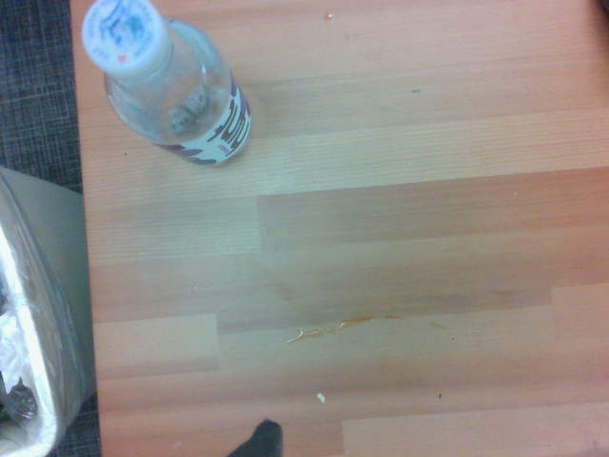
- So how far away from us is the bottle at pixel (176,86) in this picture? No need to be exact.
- 286 millimeters
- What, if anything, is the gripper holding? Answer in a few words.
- Nothing that can be seen
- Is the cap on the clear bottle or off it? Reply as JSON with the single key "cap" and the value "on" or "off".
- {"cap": "on"}
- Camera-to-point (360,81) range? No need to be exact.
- 446 millimeters
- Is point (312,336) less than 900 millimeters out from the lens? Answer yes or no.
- Yes
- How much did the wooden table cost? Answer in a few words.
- Can't tell from the photo
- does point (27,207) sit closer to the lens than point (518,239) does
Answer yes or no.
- No
